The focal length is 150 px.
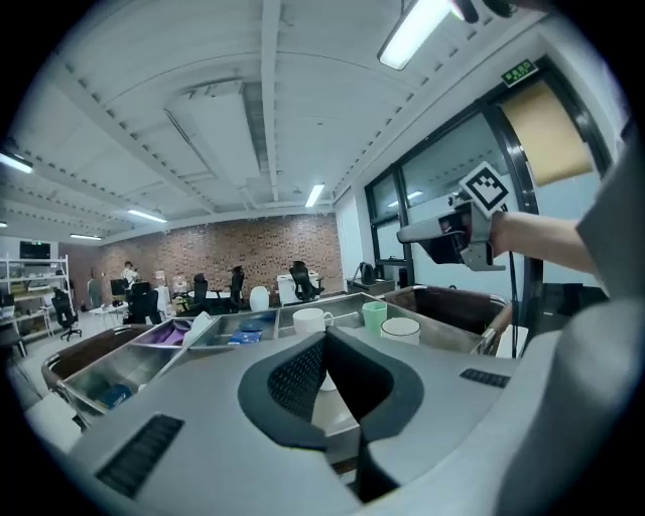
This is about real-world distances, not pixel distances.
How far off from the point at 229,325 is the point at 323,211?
424.0 cm

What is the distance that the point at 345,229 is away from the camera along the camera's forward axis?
395.9 centimetres

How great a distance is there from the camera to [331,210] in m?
4.482

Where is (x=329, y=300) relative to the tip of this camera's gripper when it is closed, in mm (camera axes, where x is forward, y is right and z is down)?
(468, 9, 129)

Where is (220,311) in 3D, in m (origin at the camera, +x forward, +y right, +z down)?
(2.683, -2.158, 1.201)

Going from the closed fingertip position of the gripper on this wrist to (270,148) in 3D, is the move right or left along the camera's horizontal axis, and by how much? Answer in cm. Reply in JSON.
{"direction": "left", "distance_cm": 74.1}

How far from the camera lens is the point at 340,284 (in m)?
4.494

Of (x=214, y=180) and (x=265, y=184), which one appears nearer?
(x=214, y=180)

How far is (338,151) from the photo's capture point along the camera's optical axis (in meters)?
2.333

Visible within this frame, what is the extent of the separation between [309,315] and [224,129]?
1845 mm

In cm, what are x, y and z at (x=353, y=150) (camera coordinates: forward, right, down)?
(232.8, 49.5, -179.5)

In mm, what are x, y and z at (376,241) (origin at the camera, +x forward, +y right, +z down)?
(3284, 1150, -281)

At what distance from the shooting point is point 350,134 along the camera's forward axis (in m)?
1.921

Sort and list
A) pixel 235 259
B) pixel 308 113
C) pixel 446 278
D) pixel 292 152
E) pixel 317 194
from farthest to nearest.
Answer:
pixel 235 259, pixel 317 194, pixel 292 152, pixel 446 278, pixel 308 113

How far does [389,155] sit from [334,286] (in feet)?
11.634

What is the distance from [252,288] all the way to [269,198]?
241.8 centimetres

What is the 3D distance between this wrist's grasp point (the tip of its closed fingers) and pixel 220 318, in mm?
534

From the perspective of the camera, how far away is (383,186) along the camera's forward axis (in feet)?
9.436

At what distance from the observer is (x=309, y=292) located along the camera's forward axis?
3.036 metres

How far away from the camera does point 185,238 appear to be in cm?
327.2

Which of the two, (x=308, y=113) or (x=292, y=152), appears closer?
(x=308, y=113)

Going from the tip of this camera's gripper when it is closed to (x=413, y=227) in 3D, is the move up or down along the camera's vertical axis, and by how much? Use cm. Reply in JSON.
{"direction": "up", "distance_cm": 9.5}

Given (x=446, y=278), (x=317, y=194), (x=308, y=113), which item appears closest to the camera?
(x=308, y=113)

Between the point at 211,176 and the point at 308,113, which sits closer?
the point at 308,113

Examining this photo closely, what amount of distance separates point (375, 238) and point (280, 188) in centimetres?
246.5

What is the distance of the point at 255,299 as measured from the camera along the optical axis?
3.364 m

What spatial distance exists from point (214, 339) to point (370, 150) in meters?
3.032
